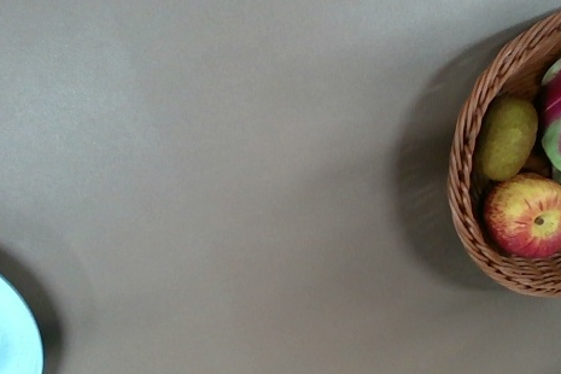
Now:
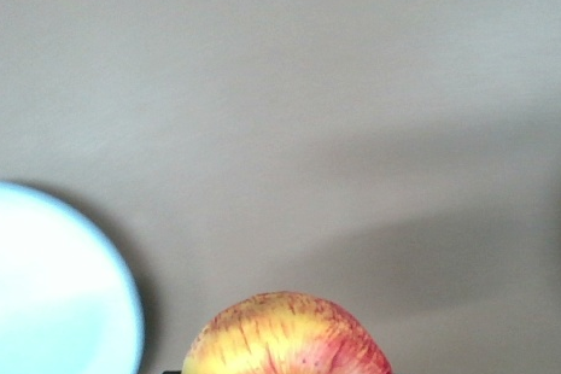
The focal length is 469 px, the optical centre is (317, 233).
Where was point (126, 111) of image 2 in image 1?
out of view
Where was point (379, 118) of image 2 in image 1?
[212, 134]
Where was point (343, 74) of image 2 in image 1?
[173, 101]
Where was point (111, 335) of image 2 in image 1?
[18, 343]
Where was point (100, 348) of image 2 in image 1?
[12, 353]
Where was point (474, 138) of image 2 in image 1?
[297, 139]
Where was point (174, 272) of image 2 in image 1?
[63, 283]
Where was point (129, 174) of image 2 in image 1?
[5, 209]
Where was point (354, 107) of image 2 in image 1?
[188, 128]
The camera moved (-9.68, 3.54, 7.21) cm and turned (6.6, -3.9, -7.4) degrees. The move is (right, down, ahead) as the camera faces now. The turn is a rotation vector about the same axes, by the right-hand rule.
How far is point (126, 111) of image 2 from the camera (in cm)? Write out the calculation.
In image 1: out of view, so can't triangulate
Estimated depth ≈ 32.2 cm
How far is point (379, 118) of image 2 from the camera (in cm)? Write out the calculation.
In image 1: (212, 134)
Lens distortion: small
Corrected for the turn = (212, 134) rotated by (-6.6, 3.9, 7.4) degrees = (256, 180)
Shift in x = 256 - 379 = -123 px
Pixels from centre = 256 - 317 = -61 px
Depth = (focal length × move right - pixels from centre × move ahead) / shift = (469 × (-9.68) - (-61) × 7.21) / (-123) = (-4539.92 - (-439.81)) / (-123) = -4100.11 / (-123) = 33.3 cm
